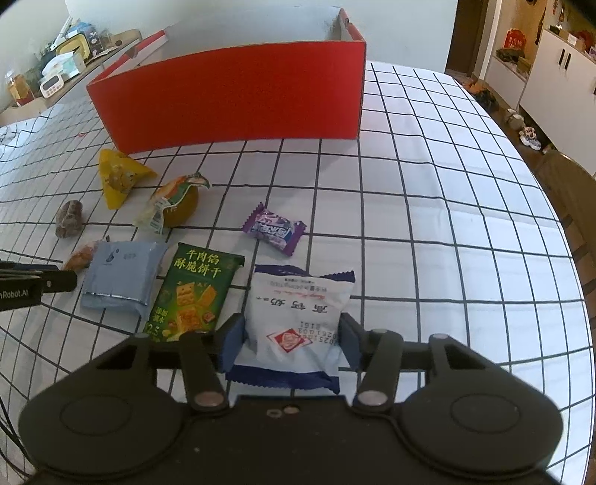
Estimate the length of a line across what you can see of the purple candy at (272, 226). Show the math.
Real size ≈ 4.1 cm
Edge pixels: (250, 214), (298, 241)
Size in the image = √((298 - 250)² + (241 - 214)²) = 55 px
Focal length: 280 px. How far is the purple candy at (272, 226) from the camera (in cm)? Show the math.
Depth = focal length × real size / size in the image = 280 × 4.1 / 55 = 20.9 cm
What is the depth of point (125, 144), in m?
0.27
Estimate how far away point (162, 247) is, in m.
0.19
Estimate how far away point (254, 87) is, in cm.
21.2
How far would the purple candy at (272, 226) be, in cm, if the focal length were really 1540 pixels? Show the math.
Depth = focal length × real size / size in the image = 1540 × 4.1 / 55 = 114.8 cm
